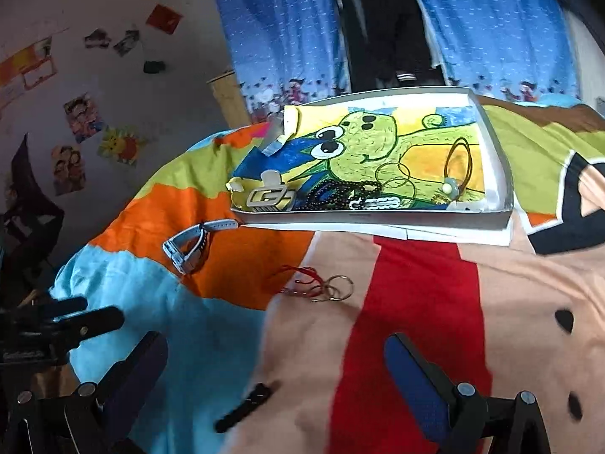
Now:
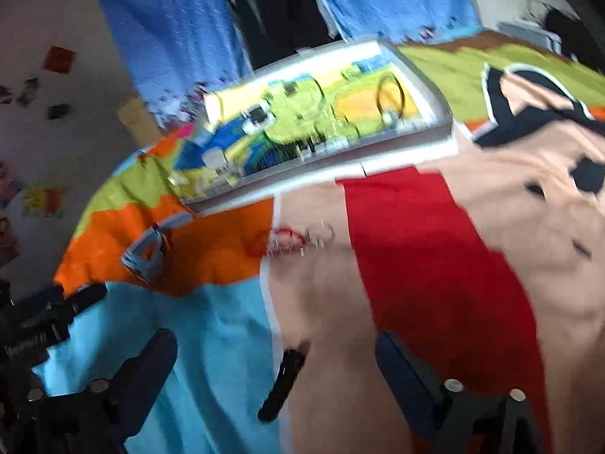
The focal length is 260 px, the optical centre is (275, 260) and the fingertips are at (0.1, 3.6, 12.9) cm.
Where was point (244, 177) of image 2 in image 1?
[293, 204]
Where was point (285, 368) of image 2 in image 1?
[251, 397]
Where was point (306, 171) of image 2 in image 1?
[352, 218]
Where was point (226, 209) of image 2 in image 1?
[268, 228]
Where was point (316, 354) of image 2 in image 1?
[279, 397]
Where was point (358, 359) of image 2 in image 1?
[309, 416]
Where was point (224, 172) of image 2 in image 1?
[276, 192]
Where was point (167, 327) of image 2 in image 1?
[168, 331]
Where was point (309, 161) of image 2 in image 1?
[357, 210]
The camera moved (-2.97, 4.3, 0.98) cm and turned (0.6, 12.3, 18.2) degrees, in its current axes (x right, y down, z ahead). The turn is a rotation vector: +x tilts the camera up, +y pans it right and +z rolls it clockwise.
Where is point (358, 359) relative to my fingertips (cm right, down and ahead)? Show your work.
Match in image 1: (309, 416)
Lens distortion: too large to triangulate
Depth ≈ 15.2 cm
Right of the camera ≈ 5.3 cm
Down from the camera ≈ 6.4 cm
From the fingertips = (right, down, depth) − fingertips = (5.3, 6.4, 15.2) − (0.1, 3.6, 12.9) = (5.2, 2.8, 2.3) cm
If I closed now, would that point be between the fingertips? no
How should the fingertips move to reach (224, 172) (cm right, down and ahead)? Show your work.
Match in image 1: (276, 192)
Lens distortion: too large to triangulate
Depth ≈ 30.6 cm
Right of the camera ≈ -6.4 cm
Down from the camera ≈ -10.9 cm
From the fingertips = (right, down, depth) − fingertips = (-6.4, -10.9, 30.6) − (0.1, 3.6, 12.9) = (-6.5, -14.5, 17.7) cm
If I closed now, would that point be between the fingertips? no
